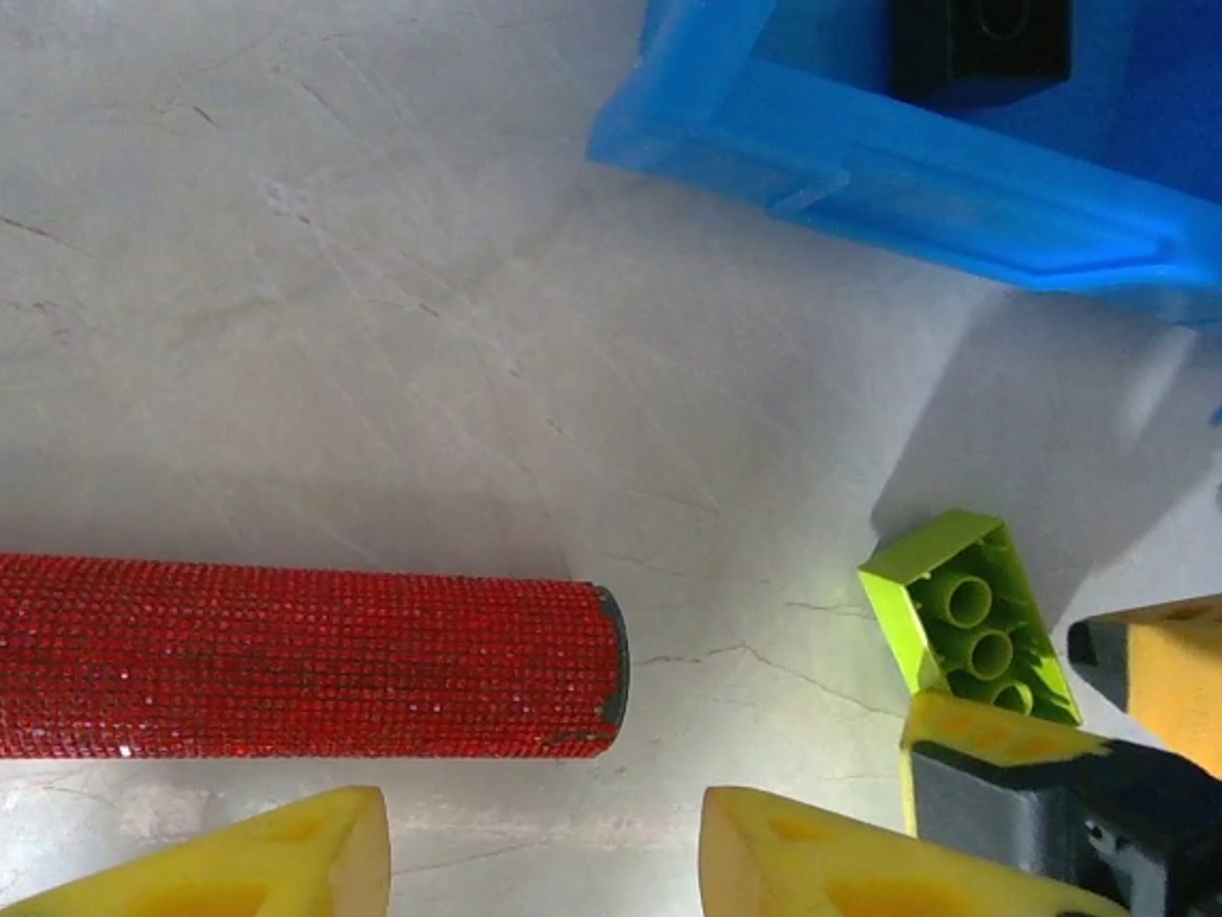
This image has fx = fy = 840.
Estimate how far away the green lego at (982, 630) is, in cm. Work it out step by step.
Physical size ≈ 3.6 cm
Endpoints: (899, 666), (1037, 608)
Size in the image = √((1037 − 899)² + (666 − 608)²) = 150 px
Depth = focal length × physical size / size in the image = 840 × 3.6 / 150 = 20.2 cm
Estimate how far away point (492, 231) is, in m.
0.188
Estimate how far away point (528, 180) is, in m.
0.188
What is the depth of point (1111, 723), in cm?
24.7
